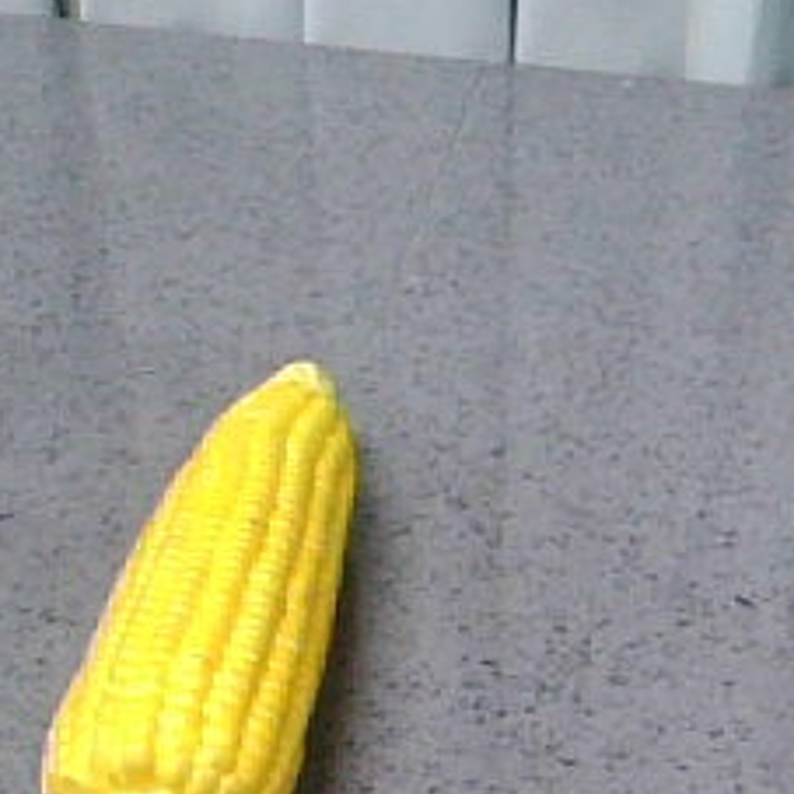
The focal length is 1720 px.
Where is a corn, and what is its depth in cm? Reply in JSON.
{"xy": [215, 631], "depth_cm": 35.4}
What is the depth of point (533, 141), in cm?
67.7
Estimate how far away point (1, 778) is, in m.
0.38
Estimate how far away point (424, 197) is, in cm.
63.2
